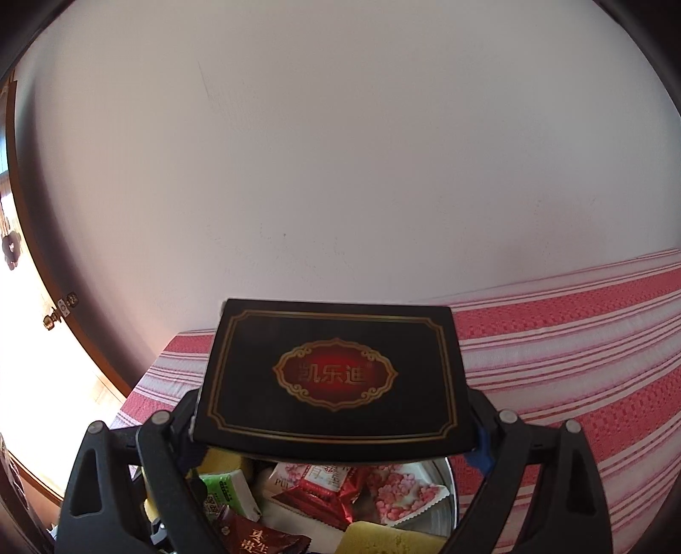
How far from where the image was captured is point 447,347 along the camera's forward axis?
87 millimetres

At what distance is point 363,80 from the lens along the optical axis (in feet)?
0.69

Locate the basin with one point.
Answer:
[444, 506]

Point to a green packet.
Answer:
(226, 494)

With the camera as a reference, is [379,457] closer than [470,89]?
Yes

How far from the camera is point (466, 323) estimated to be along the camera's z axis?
0.931 ft

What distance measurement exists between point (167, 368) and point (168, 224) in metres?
0.27

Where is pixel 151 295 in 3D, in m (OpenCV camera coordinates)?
(-0.406, 0.010, 0.482)

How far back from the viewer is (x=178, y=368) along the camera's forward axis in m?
0.40

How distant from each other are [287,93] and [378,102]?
0.341 ft

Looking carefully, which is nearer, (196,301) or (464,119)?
(464,119)

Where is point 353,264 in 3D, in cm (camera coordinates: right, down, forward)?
(2.7, -3.5, 34.2)

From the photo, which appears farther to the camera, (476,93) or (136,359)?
(136,359)

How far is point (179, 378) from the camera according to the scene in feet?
1.23

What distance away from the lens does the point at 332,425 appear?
0.07 metres

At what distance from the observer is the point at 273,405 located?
7.4cm

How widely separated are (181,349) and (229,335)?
18.44 inches

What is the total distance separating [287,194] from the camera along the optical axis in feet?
1.00

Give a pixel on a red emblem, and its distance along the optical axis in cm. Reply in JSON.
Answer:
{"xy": [336, 375], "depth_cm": 8.1}
